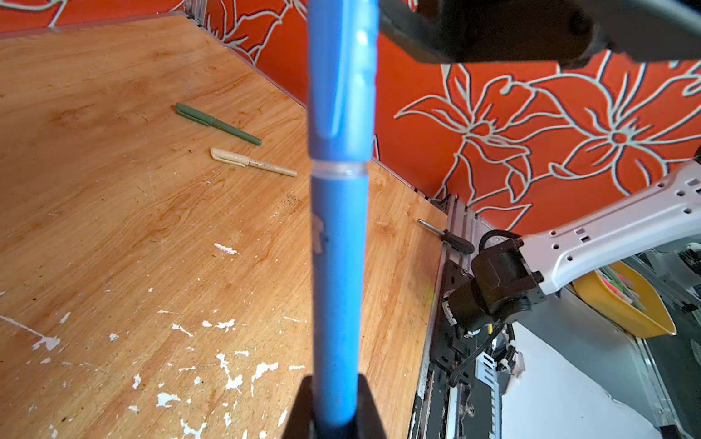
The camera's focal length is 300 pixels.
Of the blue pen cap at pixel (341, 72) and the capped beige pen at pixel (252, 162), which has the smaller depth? The blue pen cap.
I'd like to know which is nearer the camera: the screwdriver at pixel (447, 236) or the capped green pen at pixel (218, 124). The capped green pen.
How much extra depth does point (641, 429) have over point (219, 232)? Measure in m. Approximately 0.189 m.
